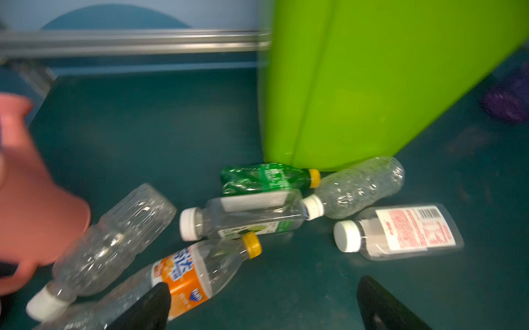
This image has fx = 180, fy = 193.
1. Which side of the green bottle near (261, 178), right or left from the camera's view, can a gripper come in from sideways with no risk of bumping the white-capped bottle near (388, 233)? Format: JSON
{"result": "left"}
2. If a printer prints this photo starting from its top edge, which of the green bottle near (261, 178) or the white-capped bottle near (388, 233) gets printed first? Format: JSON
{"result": "the green bottle"}
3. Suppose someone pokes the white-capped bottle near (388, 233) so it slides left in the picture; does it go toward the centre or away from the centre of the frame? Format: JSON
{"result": "toward the centre"}
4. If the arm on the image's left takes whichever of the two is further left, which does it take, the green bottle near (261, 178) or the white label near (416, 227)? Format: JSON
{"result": "the green bottle"}
